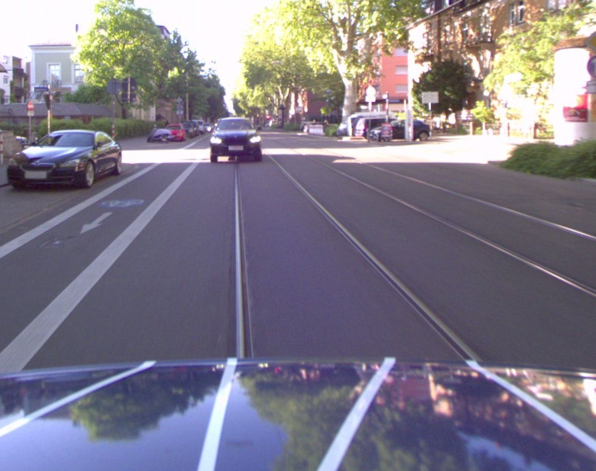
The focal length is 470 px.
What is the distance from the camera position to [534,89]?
1204 inches

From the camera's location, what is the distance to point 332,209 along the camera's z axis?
29.6 ft

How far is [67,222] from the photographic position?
783cm

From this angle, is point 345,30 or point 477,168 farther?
point 345,30

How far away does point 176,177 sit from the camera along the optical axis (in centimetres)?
1357

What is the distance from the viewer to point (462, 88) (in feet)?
142

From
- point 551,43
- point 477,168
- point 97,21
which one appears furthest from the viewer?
point 97,21

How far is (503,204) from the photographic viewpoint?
9800 millimetres

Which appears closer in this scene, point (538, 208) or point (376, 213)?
point (376, 213)

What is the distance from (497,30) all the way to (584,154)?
106 feet

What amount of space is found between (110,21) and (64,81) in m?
11.1

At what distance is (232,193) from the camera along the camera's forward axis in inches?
420

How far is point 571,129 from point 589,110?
0.83 m

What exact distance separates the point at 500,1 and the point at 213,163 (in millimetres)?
34037

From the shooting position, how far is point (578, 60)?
16.3 metres

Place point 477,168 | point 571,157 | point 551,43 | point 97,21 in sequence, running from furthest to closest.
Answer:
point 97,21
point 551,43
point 477,168
point 571,157

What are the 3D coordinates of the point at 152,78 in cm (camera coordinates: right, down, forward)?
(-1390, -1465, 4085)

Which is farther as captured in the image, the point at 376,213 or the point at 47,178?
the point at 47,178

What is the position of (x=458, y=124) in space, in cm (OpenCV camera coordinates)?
(1331, -959, 4078)

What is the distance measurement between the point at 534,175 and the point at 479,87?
1315 inches

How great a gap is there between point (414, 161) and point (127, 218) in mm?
12965

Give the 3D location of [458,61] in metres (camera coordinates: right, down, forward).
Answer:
(15.06, -16.60, 44.41)

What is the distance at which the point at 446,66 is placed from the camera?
44293 mm
